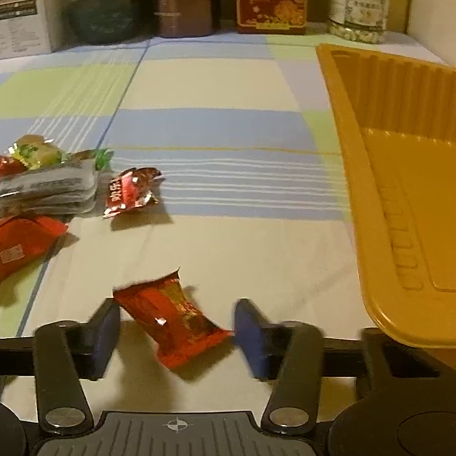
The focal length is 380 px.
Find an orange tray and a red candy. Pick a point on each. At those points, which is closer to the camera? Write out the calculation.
Orange tray: at (433, 169), depth ~ 24.3 cm
Red candy: at (173, 322), depth ~ 15.2 cm
Comparison: 15.2 < 24.3
Closer to the camera: red candy
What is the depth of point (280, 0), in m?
0.473
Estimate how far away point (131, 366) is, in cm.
15.4
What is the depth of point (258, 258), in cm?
19.6
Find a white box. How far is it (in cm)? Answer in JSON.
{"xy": [15, 1], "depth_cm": 45.9}
